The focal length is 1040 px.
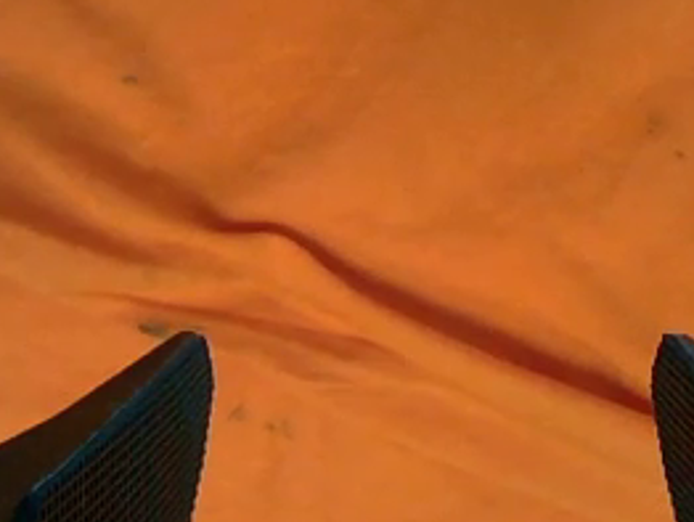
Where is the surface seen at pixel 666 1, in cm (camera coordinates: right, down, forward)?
(7.0, -5.7, 22.0)

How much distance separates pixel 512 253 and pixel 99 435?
0.160 meters

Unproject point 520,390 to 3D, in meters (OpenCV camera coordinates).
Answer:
(0.047, 0.035, 0.275)

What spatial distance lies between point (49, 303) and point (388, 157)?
89 millimetres

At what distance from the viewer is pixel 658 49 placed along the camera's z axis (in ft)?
0.739

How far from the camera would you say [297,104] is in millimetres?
231

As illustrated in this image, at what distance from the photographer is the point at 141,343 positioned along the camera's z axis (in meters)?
0.263

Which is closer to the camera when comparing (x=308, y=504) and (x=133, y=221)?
(x=133, y=221)

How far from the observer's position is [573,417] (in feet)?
0.921

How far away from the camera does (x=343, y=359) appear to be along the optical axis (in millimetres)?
268

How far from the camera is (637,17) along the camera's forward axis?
0.727ft

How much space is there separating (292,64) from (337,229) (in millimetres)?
42

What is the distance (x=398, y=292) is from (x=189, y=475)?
12.2cm

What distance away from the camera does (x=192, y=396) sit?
14.1cm

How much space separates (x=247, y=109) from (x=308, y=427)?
0.302ft

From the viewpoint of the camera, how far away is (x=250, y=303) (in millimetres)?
258

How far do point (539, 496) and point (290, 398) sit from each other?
3.13 inches

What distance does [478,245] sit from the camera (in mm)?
251

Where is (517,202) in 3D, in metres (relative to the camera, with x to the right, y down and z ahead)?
(0.041, -0.014, 0.245)
